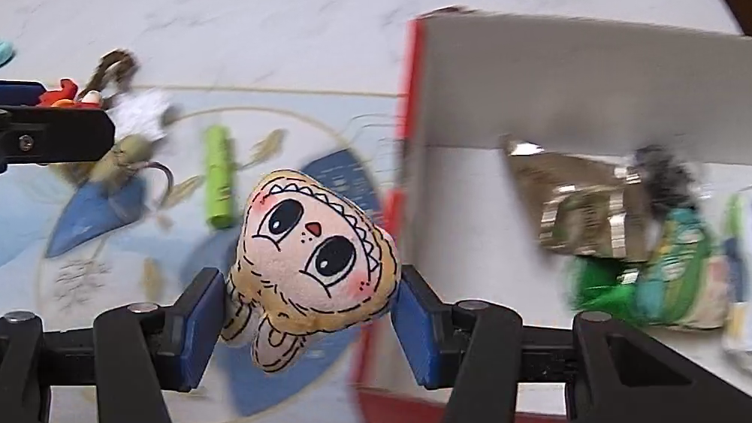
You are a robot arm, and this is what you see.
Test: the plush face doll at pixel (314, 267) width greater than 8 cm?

no

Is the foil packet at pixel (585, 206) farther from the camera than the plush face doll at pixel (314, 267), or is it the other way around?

the foil packet

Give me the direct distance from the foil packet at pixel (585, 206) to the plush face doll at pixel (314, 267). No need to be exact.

approximately 21 cm

